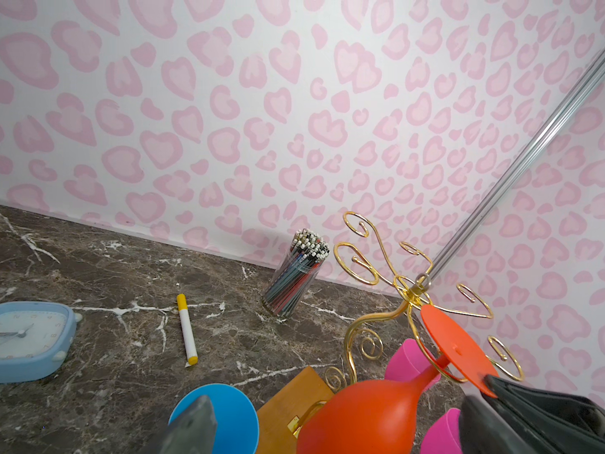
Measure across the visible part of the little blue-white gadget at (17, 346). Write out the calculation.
Actual size: about 9.8 cm
Endpoints: (16, 301), (19, 381)
Apparent size = sqrt((19 - 16)^2 + (381 - 301)^2) = 80 px
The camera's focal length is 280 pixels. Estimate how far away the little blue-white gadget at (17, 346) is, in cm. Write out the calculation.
Distance from the camera = focal length * actual size / apparent size = 280 * 9.8 / 80 = 34.3 cm
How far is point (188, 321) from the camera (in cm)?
50.8
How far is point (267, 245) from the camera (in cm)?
77.5
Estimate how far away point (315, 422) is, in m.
0.252
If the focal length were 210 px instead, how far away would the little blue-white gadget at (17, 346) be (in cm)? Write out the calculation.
Distance from the camera = focal length * actual size / apparent size = 210 * 9.8 / 80 = 25.7 cm
